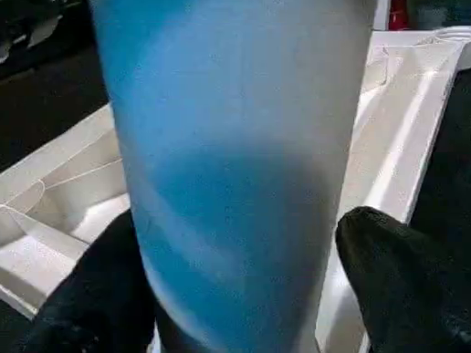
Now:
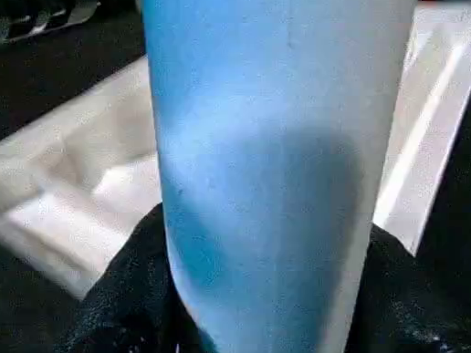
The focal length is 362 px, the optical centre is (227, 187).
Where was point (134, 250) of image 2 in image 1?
on the gripper
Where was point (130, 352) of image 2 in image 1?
on the gripper
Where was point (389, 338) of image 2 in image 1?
on the gripper
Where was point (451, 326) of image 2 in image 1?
on the gripper
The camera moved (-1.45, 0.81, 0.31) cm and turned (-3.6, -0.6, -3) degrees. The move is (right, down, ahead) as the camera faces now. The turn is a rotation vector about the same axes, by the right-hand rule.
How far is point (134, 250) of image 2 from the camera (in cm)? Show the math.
Match in image 1: it moves with the camera, so can't triangulate
Depth ≈ 7.8 cm
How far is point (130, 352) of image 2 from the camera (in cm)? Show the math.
Match in image 1: it moves with the camera, so can't triangulate
Depth ≈ 5.9 cm
